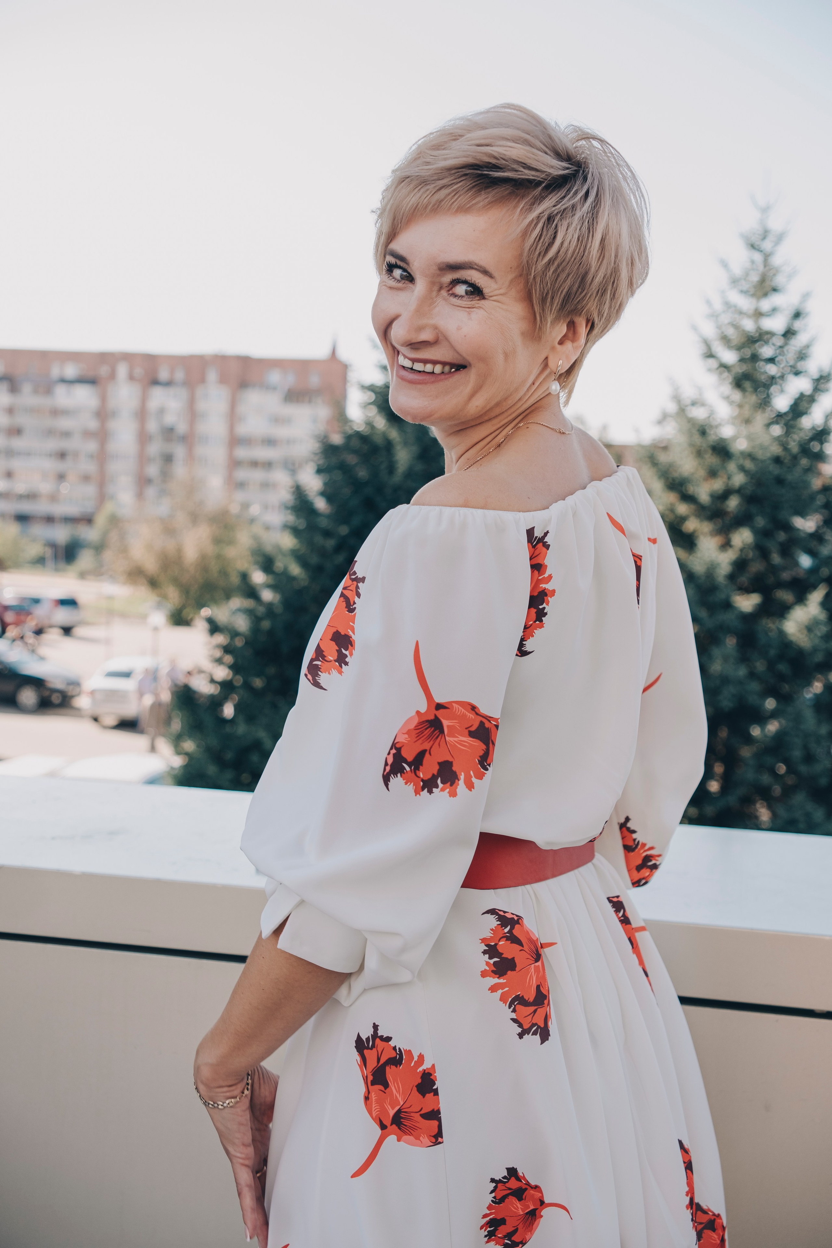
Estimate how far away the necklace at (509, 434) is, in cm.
119.0
